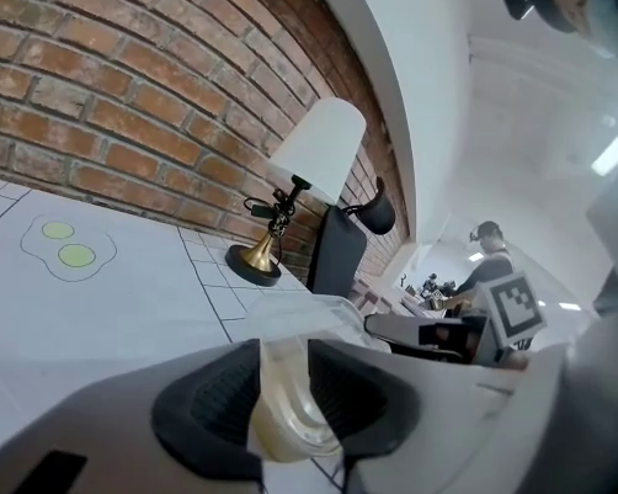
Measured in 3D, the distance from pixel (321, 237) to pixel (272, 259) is 0.173 m.
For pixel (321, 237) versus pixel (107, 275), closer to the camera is pixel (107, 275).
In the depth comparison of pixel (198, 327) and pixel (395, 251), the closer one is pixel (198, 327).
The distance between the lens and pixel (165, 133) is 0.259 m.
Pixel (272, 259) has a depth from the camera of 0.548 m.
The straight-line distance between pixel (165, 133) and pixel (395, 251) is 2.575 m.
